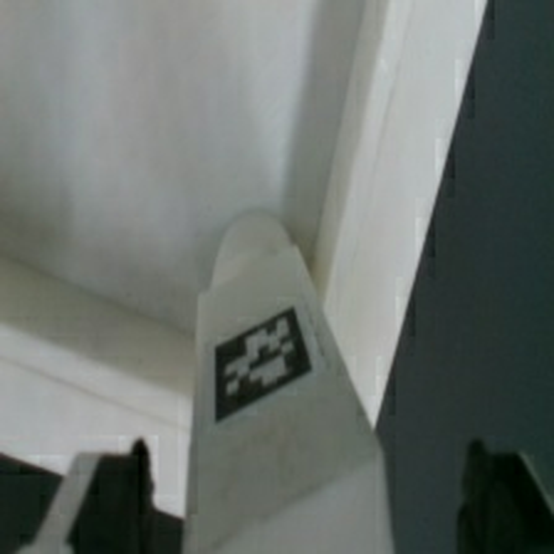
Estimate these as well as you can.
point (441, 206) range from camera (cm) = 15.4
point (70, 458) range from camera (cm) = 13.3
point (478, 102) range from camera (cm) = 14.7
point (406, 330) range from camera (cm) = 16.4
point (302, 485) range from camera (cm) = 6.4
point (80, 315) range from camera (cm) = 13.9
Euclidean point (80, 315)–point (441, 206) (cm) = 13.7
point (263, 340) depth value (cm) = 9.2
